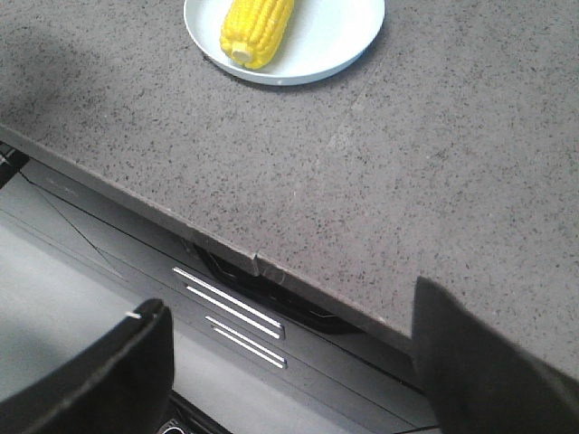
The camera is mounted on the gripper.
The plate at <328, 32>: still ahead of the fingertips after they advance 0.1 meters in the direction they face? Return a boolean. True
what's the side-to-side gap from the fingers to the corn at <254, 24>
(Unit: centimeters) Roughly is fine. 3 centimeters to the left.
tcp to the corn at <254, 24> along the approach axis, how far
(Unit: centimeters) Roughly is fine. 30 centimeters.
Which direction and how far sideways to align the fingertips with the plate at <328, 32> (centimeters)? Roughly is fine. 3 centimeters to the right.
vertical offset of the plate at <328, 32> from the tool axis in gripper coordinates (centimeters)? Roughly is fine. 8 centimeters up.
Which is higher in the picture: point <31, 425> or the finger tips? The finger tips.
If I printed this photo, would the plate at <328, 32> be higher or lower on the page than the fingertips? Higher.
